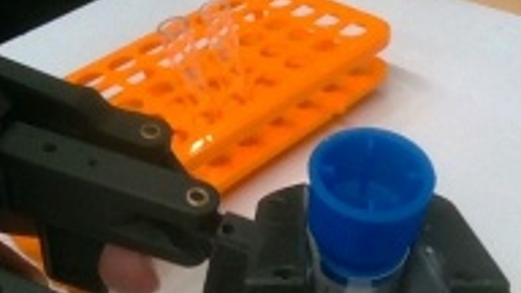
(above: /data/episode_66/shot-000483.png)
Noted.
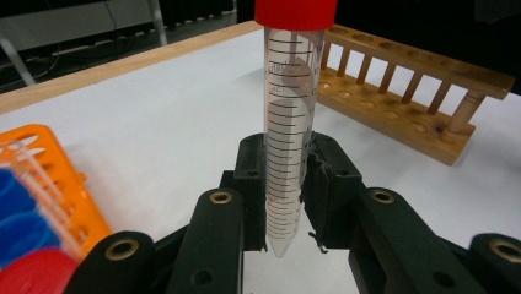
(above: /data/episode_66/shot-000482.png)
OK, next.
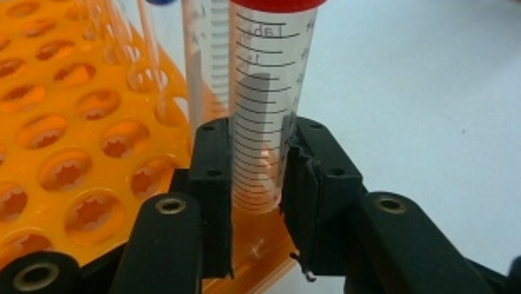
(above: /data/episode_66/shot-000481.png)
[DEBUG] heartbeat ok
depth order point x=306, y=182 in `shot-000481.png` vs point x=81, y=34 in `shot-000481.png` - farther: point x=81, y=34 in `shot-000481.png`
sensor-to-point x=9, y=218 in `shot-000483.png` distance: 14.4cm
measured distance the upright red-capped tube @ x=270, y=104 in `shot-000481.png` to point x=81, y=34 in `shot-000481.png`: 13.1cm
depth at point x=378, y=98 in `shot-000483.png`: 38.5cm
